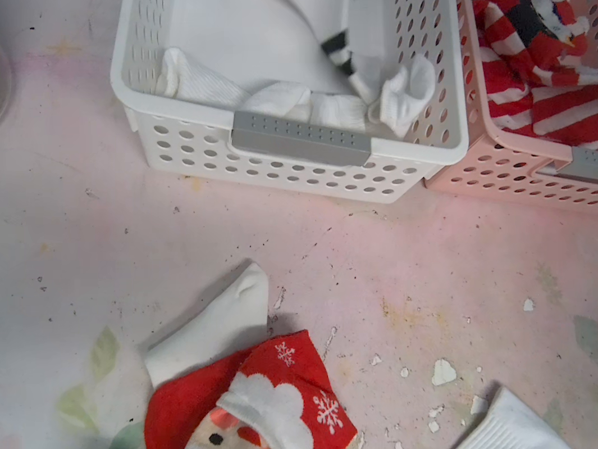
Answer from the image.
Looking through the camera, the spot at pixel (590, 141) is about 347 millimetres away.
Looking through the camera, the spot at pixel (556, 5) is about 364 millimetres away.
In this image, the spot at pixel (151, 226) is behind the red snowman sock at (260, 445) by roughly 74 millimetres.
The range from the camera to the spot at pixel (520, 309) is 313 millimetres.
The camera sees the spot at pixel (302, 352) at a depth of 235 millimetres.
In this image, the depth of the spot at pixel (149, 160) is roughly 266 millimetres.
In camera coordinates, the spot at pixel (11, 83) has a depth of 274 millimetres.
